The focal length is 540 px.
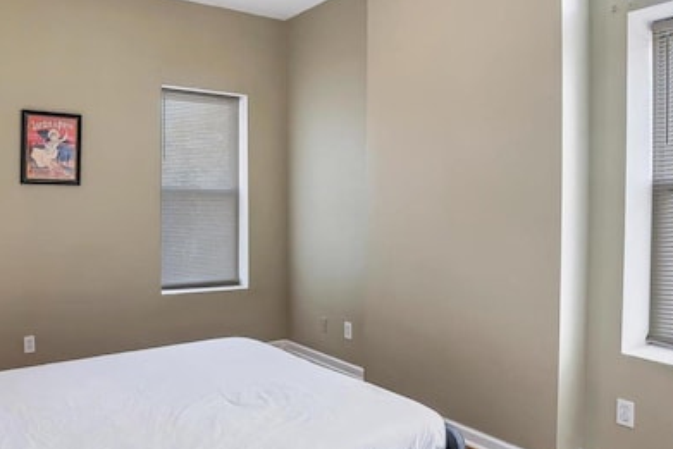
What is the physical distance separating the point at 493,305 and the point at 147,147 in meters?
2.61

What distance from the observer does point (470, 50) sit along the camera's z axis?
2962 millimetres

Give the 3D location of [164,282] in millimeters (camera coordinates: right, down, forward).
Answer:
(-1360, 462, 4064)

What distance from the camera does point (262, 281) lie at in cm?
453

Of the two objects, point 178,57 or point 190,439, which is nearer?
point 190,439

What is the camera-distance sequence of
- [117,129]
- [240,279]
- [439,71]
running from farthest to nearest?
[240,279] → [117,129] → [439,71]

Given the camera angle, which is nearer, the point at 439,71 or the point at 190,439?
the point at 190,439

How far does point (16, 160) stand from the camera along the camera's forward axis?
3308 millimetres

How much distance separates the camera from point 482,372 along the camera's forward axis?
295 centimetres

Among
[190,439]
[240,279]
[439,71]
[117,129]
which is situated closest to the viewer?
[190,439]

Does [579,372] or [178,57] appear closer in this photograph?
[579,372]

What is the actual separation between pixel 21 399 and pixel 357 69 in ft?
10.0

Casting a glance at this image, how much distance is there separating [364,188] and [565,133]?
5.16 feet

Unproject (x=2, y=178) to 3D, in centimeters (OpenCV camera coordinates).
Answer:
(-221, -31, 326)

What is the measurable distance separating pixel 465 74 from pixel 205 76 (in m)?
2.12

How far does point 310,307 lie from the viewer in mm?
4483

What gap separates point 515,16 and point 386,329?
1.90 meters

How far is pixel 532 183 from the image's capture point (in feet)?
8.94

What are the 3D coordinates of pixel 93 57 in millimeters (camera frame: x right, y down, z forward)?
(-1730, -1190, 3601)

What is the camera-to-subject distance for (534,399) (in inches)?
108

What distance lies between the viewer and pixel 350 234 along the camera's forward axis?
4.08 m

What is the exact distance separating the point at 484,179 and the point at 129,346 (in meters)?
2.71

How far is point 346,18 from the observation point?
407 centimetres
